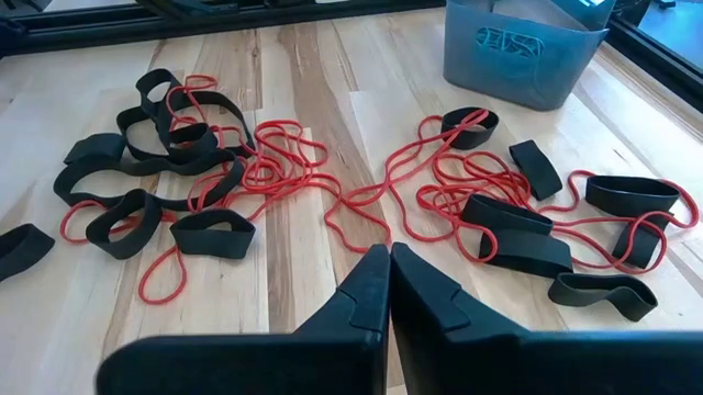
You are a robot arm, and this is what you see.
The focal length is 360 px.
If you measured straight from pixel (147, 200) to pixel (583, 283) with a ruler, what would you get?
(A) 293 mm (B) 77 mm (C) 151 mm
Answer: A
Which has more distance from the camera: pixel (147, 200) or pixel (654, 307)?
(A) pixel (147, 200) (B) pixel (654, 307)
Answer: A
Pixel (52, 275) to pixel (654, 307), how far?
(A) 378 mm (B) 191 mm
Answer: A
ok so pixel (52, 275) and pixel (250, 64), which one is further away from the camera in this shot
(A) pixel (250, 64) (B) pixel (52, 275)
Answer: A
